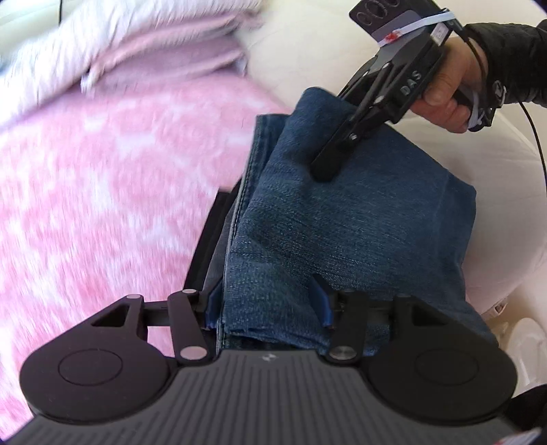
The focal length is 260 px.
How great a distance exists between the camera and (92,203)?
28.0 centimetres

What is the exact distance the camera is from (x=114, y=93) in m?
0.432

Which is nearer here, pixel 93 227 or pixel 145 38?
pixel 93 227

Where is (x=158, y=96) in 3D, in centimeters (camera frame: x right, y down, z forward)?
(-24.9, -26.9, 46.3)

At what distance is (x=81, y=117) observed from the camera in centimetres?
35.9

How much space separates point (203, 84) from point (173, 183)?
34.0 centimetres

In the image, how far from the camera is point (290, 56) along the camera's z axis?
0.508 meters

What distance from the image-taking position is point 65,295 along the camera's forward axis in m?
0.202

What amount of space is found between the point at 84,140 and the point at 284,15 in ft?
1.742

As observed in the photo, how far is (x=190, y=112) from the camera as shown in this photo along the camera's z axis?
45.4 cm

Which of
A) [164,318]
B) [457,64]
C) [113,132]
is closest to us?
[164,318]

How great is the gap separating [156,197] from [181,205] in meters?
0.037

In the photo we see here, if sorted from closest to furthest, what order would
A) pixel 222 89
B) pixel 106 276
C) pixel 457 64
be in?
pixel 457 64 → pixel 106 276 → pixel 222 89

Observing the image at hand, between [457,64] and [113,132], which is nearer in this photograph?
[457,64]

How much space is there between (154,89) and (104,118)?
5.95 inches

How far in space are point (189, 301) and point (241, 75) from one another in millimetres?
676

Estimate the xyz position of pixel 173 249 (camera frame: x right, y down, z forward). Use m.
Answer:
(-0.117, 0.032, 0.281)

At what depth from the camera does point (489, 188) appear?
292mm

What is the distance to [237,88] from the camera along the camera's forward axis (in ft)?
1.828

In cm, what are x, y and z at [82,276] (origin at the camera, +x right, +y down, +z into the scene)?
(-21.4, 6.2, 22.3)

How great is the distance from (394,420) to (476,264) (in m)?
0.429

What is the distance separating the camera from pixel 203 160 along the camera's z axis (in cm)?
38.4
